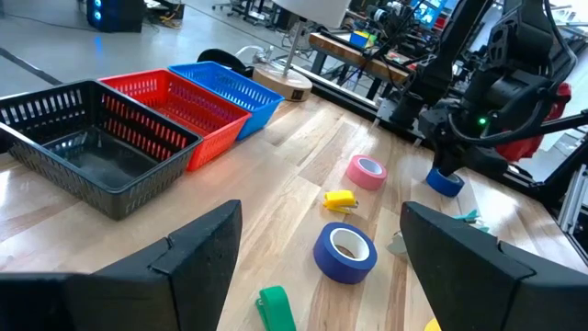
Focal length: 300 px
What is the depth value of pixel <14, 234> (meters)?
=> Close to 0.225m.
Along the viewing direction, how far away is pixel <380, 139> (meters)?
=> Maybe 0.670m.
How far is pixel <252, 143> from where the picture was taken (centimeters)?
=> 45.6cm.
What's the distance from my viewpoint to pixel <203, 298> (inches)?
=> 2.9in from the camera.
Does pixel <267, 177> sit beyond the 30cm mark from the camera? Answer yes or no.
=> yes
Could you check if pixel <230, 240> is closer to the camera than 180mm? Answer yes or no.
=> yes
